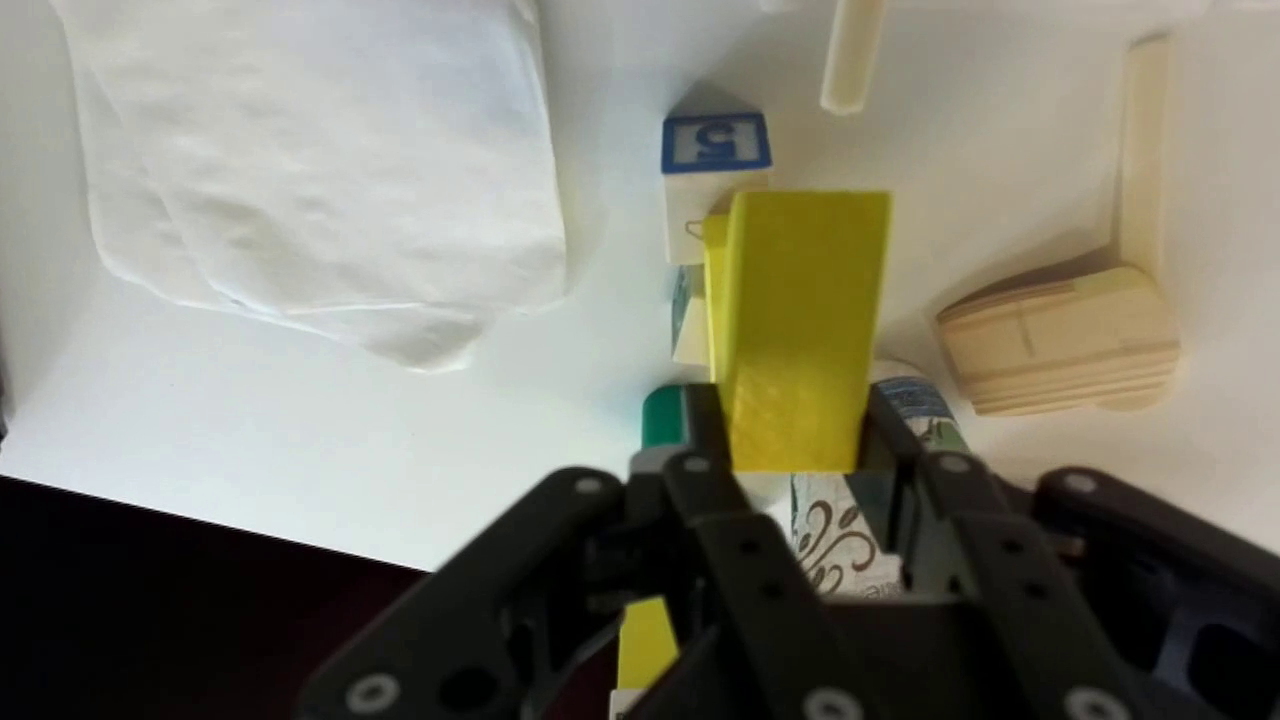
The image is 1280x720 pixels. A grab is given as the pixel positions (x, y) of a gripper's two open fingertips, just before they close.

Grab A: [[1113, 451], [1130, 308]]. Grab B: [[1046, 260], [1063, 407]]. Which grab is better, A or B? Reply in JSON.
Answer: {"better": "B", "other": "finger_hits_object"}

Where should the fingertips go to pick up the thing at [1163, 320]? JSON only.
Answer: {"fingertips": [[1067, 416], [1070, 248]]}

